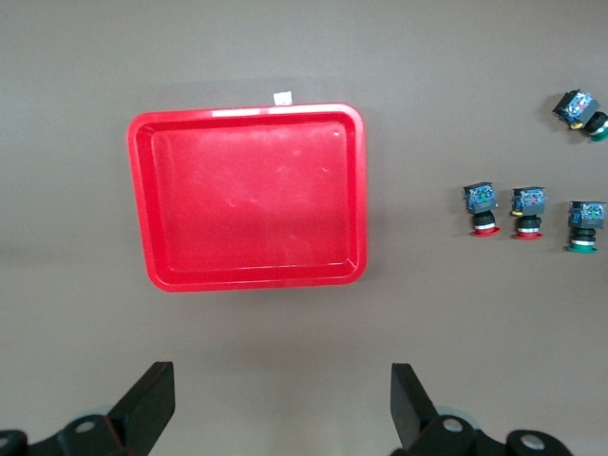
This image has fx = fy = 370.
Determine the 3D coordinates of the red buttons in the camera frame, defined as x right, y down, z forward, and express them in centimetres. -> (25.7, -3.7, 53.5)
